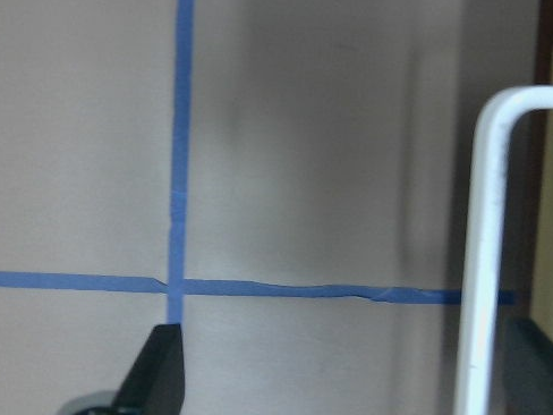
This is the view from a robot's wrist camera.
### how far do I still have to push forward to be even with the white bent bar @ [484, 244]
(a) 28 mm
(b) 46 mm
a

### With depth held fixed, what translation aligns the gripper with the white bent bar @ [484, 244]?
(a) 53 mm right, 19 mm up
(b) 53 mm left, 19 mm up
a

